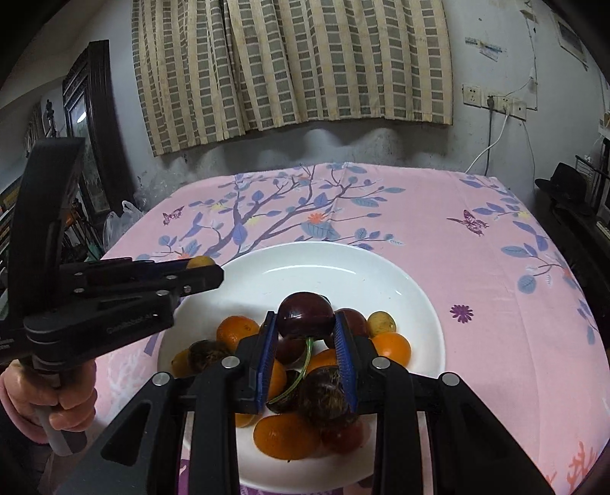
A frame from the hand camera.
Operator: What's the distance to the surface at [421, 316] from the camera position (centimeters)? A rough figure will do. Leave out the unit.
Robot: 19
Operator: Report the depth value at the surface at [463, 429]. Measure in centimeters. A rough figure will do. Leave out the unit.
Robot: 4
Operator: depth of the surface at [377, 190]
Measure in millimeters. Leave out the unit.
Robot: 421
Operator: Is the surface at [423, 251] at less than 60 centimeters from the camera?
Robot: yep
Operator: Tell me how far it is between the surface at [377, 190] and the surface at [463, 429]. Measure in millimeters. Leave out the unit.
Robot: 431
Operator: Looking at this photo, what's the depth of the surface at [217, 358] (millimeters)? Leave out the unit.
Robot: 151
